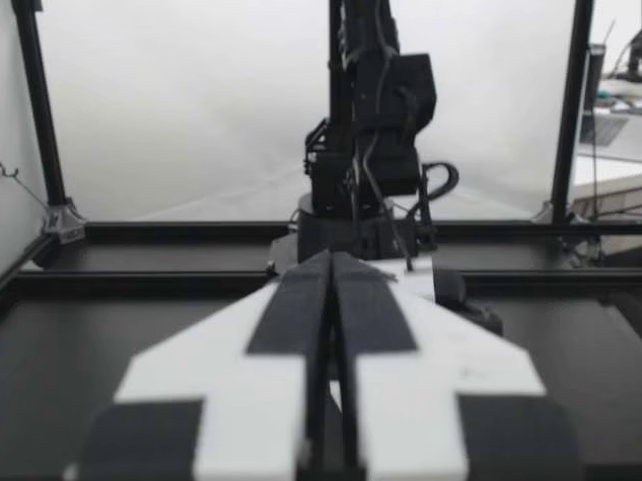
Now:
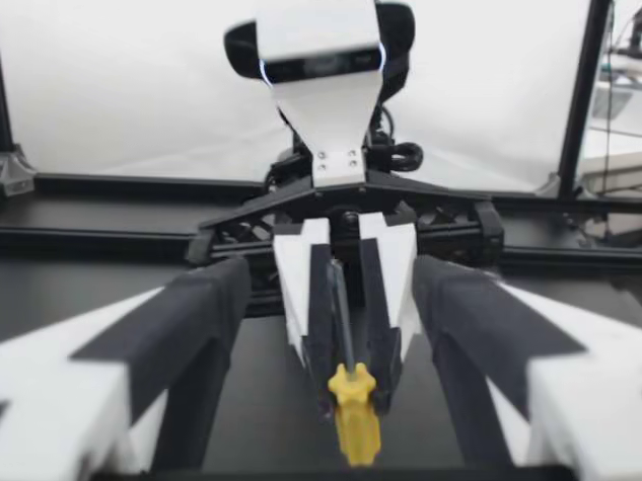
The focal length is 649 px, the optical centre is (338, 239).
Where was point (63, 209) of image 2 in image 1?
[112, 253]
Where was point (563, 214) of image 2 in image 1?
[557, 238]
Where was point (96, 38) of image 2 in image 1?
[135, 101]
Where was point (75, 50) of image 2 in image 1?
[117, 112]
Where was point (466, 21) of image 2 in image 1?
[461, 70]
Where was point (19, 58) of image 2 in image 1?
[69, 122]
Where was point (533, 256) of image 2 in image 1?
[529, 278]
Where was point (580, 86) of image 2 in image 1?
[566, 123]
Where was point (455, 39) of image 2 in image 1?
[453, 86]
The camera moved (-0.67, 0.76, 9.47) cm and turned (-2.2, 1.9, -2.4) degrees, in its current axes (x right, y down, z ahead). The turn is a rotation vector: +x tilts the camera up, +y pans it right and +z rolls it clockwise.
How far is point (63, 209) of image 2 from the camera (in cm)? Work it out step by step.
Same point in image 1: (112, 253)
Lens distortion: small
Without the rotation = (112, 253) rotated by (2.2, -1.9, 2.4) degrees = (88, 218)
Disparity in x = 88 − 63 = 25 px
Pixels from centre = 88 − 338 = -250 px
Depth = (focal length × move right − pixels from centre × move ahead) / disparity = (649 × (-0.67) − (-250) × 9.47) / 25 = (-434.83 − (-2367.5)) / 25 = 1932.67 / 25 = 77.3 cm
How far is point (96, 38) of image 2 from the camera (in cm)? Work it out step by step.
Same point in image 1: (135, 101)
Lens distortion: small
Without the rotation = (135, 101) rotated by (2.2, -1.9, 2.4) degrees = (116, 64)
Disparity in y = 64 − 38 = 26 px
Pixels from centre = 64 − 239 = -175 px
Depth = (focal length × move down − pixels from centre × move ahead) / disparity = (649 × 0.76 − (-175) × 9.47) / 26 = (493.24 − (-1657.25)) / 26 = 2150.49 / 26 = 82.7 cm
